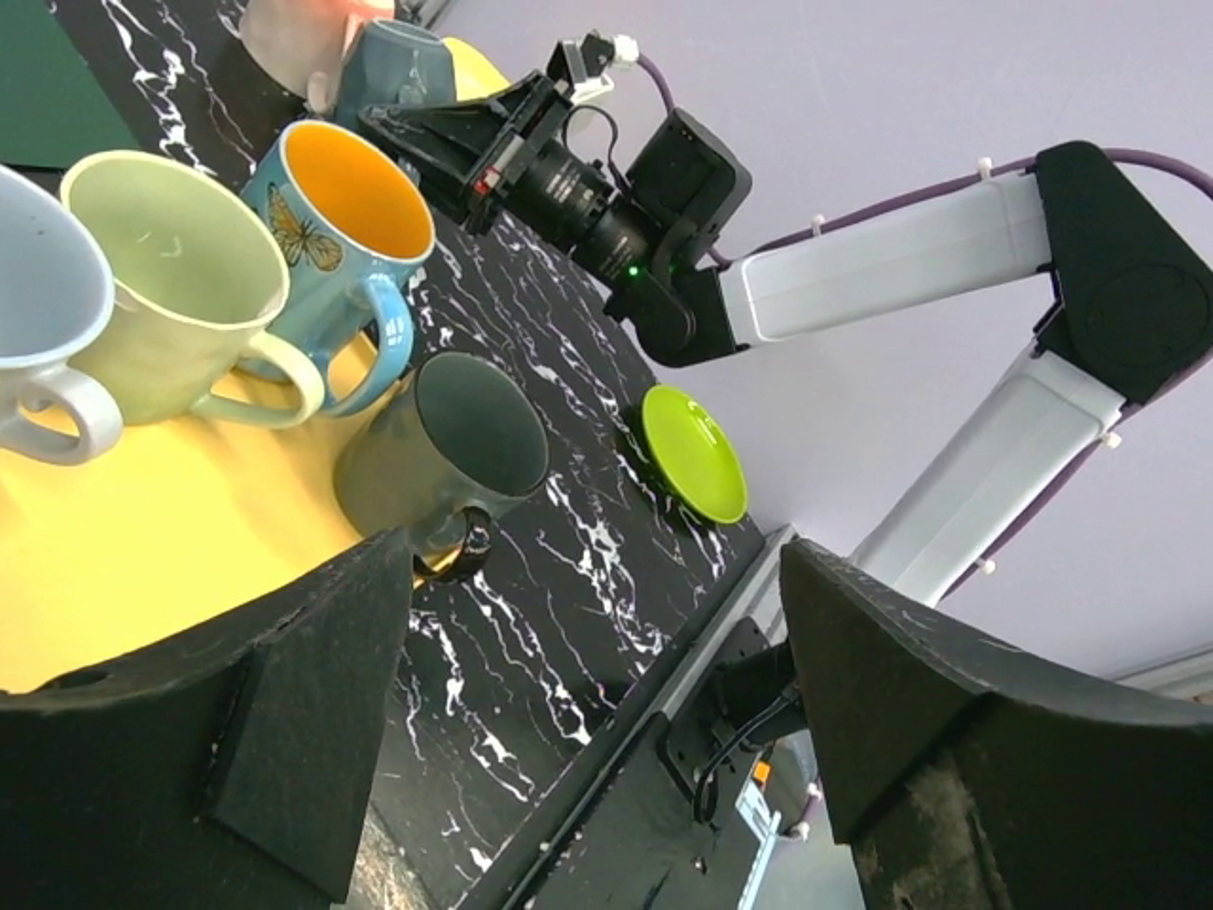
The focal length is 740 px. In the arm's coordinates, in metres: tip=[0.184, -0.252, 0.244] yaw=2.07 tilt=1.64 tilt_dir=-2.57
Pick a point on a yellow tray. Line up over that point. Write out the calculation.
Yellow tray: at (127, 548)
Going straight down, the gripper lands at: (152, 840)
Error right in the image ≈ -0.057 m
Error up in the image ≈ 0.102 m
Image right, in the arm's axes = (cos(yaw), sin(yaw)) = (cos(2.07), sin(2.07)) = (-0.479, 0.878)
Image up, in the arm's axes = (-sin(yaw), cos(yaw)) = (-0.878, -0.479)
Move = error right × image right + error up × image up = -0.057 × (-0.479, 0.878) + 0.102 × (-0.878, -0.479) = (-0.062, -0.099) m
Goal = tip + move = (0.184, -0.252) + (-0.062, -0.099) = (0.122, -0.351) m
Length of the move = √((-0.062)² + (-0.099)²) = 0.117 m
Already lined up (within 0.02 m)? 0.117 ≥ 0.02, so no
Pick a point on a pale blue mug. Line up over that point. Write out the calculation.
Pale blue mug: at (338, 190)
Going straight down, the gripper lands at: (152, 840)
Error right in the image ≈ -0.068 m (measured parallel to the ground, though from here the point appears right of the landing spot)
Error up in the image ≈ 0.287 m
Image right, in the arm's axes = (cos(yaw), sin(yaw)) = (cos(2.07), sin(2.07)) = (-0.479, 0.878)
Image up, in the arm's axes = (-sin(yaw), cos(yaw)) = (-0.878, -0.479)
Move = error right × image right + error up × image up = -0.068 × (-0.479, 0.878) + 0.287 × (-0.878, -0.479) = (-0.219, -0.197) m
Goal = tip + move = (0.184, -0.252) + (-0.219, -0.197) = (-0.035, -0.449) m
Length of the move = √((-0.219)² + (-0.197)²) = 0.295 m
Already lined up (within 0.02 m)? 0.295 ≥ 0.02, so no
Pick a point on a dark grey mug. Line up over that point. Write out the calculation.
Dark grey mug: at (452, 454)
Going straight down, the gripper lands at: (152, 840)
Error right in the image ≈ 0.038 m
Error up in the image ≈ 0.167 m
Image right, in the arm's axes = (cos(yaw), sin(yaw)) = (cos(2.07), sin(2.07)) = (-0.479, 0.878)
Image up, in the arm's axes = (-sin(yaw), cos(yaw)) = (-0.878, -0.479)
Move = error right × image right + error up × image up = 0.038 × (-0.479, 0.878) + 0.167 × (-0.878, -0.479) = (-0.165, -0.047) m
Goal = tip + move = (0.184, -0.252) + (-0.165, -0.047) = (0.019, -0.299) m
Length of the move = √((-0.165)² + (-0.047)²) = 0.172 m
Already lined up (within 0.02 m)? 0.172 ≥ 0.02, so no
